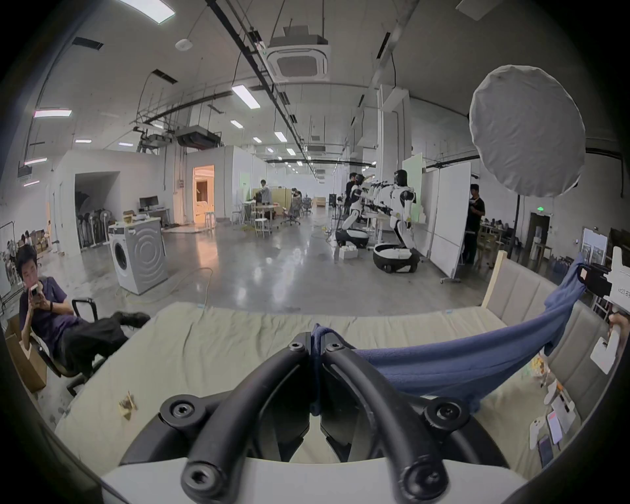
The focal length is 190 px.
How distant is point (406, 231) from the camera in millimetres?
2666

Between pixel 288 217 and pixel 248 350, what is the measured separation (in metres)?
5.93

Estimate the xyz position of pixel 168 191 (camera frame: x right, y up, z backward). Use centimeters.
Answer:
(-530.1, 221.5, -519.0)

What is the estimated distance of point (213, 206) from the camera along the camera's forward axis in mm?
6009

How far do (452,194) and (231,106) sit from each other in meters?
6.81

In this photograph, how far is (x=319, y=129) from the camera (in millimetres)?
6275

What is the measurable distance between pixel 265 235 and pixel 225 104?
4843mm

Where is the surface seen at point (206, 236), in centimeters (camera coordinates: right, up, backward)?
(-307.8, 47.5, -470.7)

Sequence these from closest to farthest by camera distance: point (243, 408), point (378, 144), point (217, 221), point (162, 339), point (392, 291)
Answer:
point (243, 408)
point (162, 339)
point (392, 291)
point (378, 144)
point (217, 221)

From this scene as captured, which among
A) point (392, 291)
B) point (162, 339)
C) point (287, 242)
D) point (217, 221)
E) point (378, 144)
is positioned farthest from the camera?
point (217, 221)

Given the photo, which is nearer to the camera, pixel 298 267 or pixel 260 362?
pixel 260 362

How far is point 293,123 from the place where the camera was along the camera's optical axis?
5986mm

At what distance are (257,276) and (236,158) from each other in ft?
17.36

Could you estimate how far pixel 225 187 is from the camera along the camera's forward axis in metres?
5.88

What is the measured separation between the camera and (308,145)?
6574 mm

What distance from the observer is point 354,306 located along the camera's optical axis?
1.93 metres

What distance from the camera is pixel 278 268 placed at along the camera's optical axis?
9.533 feet

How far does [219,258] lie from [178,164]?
5120 mm

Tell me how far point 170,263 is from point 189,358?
120.69 inches

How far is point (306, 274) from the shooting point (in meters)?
2.71

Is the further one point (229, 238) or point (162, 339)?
point (229, 238)

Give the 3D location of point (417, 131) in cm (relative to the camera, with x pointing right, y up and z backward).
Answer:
(346.6, 409.6, -483.6)

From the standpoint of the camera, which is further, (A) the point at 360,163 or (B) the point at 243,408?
(A) the point at 360,163
